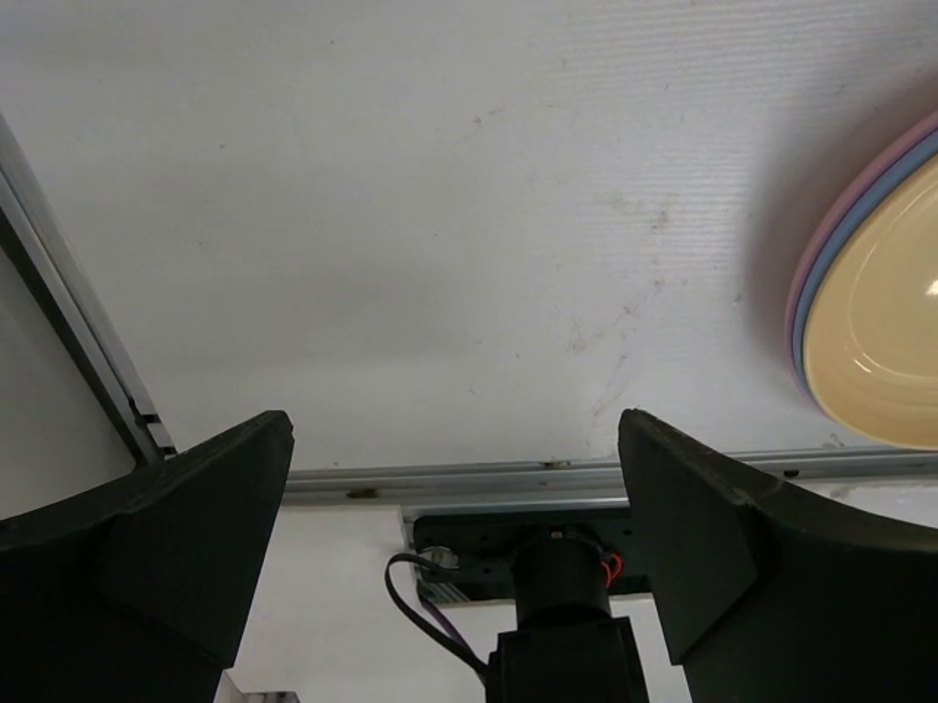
closer object to fingertips the tan plate seen at 871,337 vs the blue plate seen at 913,160: blue plate
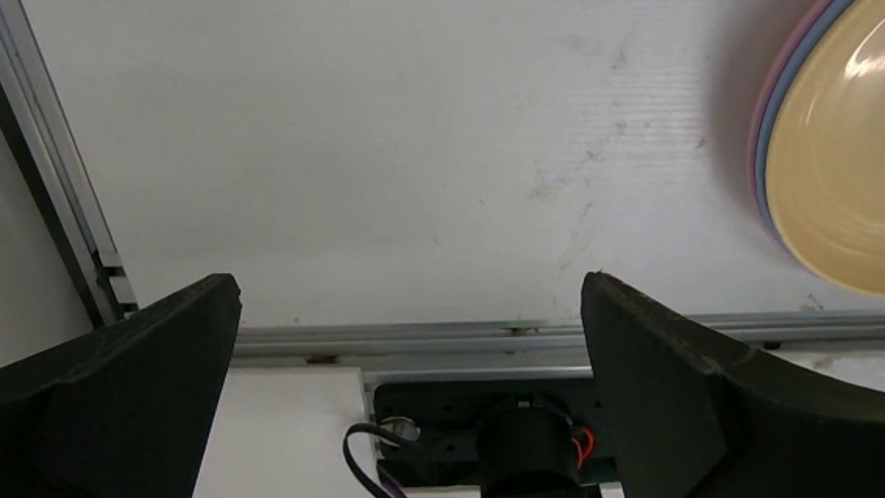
closer object to fingertips the tan plate seen at 846,152 vs the blue plate seen at 793,71: blue plate
